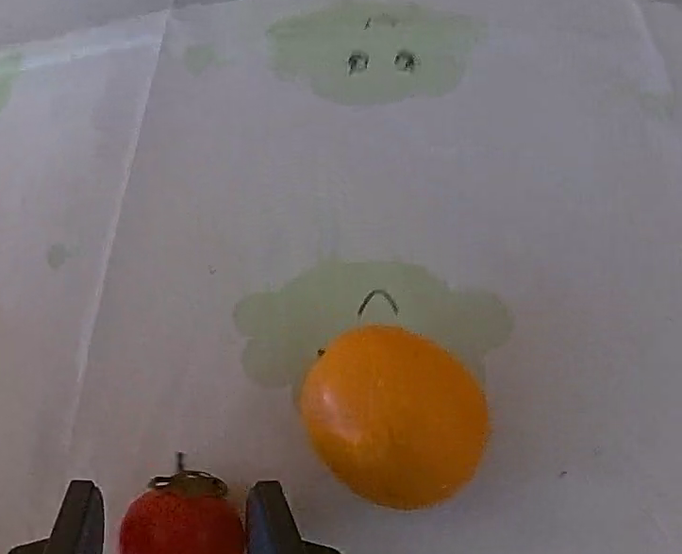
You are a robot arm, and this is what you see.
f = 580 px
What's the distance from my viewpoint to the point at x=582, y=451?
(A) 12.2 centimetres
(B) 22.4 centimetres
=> A
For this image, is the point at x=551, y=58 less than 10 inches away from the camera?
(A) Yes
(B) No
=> A
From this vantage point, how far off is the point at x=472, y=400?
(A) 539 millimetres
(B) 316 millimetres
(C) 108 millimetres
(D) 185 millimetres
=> C
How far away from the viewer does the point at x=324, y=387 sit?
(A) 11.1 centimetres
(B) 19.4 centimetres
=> A
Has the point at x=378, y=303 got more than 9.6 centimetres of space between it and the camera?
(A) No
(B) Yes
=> B
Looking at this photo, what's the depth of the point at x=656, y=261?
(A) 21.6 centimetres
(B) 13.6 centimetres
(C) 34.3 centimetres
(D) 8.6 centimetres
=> B
